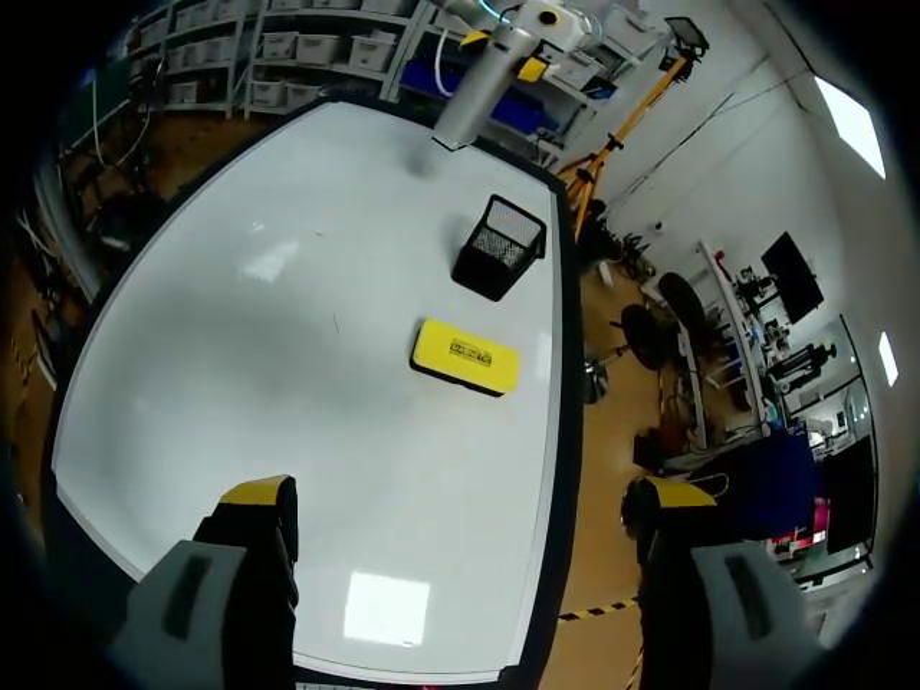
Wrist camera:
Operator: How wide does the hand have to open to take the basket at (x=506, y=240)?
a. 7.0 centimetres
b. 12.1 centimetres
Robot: a
